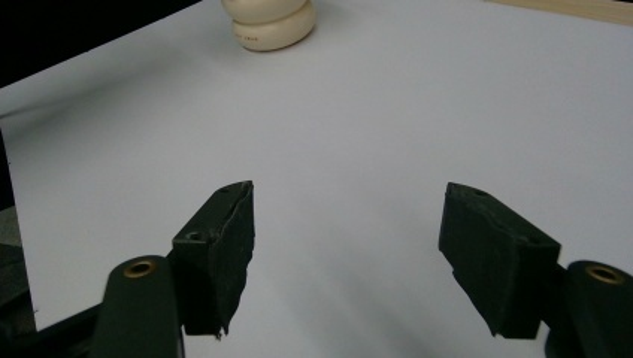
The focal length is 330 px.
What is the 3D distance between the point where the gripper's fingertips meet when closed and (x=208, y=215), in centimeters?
4.8

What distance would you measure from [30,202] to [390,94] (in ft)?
1.095

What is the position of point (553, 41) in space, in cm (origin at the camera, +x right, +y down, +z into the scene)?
(21.3, -12.4, 29.0)

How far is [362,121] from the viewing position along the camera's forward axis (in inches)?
10.58

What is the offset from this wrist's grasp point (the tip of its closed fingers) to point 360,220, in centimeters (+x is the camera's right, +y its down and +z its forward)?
(2.0, 2.0, 9.5)

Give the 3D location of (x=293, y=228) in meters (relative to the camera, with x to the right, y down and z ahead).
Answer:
(-0.015, 0.033, 0.214)

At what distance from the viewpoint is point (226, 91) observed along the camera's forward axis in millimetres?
341

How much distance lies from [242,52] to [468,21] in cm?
25.5

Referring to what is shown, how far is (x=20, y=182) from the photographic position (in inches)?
12.15

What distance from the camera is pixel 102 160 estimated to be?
307mm

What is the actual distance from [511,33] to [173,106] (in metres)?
0.346

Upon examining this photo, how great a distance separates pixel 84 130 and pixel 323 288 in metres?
0.323

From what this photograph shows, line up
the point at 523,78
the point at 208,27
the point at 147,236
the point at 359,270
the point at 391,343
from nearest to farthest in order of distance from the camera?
the point at 391,343 → the point at 359,270 → the point at 147,236 → the point at 523,78 → the point at 208,27

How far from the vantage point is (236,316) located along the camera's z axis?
183 mm

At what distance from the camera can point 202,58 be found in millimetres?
404

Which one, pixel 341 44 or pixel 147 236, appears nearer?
pixel 147 236

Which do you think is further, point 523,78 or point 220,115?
point 220,115

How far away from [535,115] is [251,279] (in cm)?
23.0

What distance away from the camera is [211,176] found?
0.859 feet

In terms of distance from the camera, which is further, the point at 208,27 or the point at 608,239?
the point at 208,27

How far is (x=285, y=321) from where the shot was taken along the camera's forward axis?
6.92 inches

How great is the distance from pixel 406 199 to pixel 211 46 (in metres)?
0.340

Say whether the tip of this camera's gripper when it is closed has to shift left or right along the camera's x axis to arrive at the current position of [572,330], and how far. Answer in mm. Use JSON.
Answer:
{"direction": "right", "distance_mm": 38}

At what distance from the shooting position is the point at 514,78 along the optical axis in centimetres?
26.7

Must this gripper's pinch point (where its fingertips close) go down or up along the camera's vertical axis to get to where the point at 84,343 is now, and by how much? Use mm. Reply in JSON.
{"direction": "down", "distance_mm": 24}

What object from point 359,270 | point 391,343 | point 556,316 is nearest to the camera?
point 556,316

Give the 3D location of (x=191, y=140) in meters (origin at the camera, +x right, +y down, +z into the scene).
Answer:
(-0.114, -0.035, 0.298)
